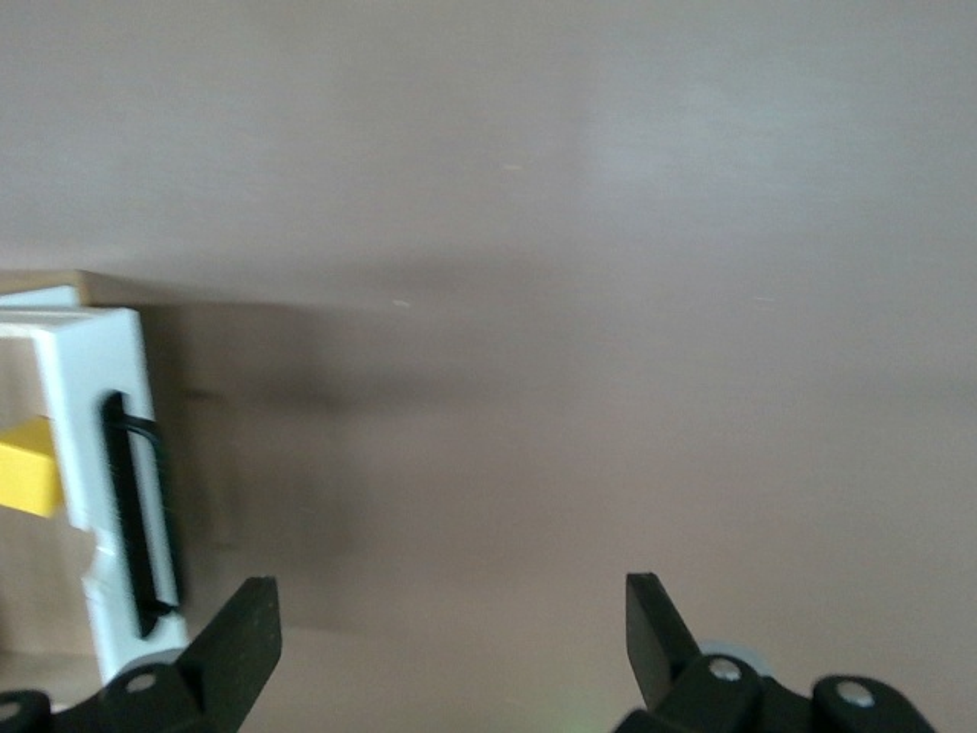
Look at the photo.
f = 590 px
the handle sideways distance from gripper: 25.3 cm to the left.
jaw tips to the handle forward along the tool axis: 25.5 cm.
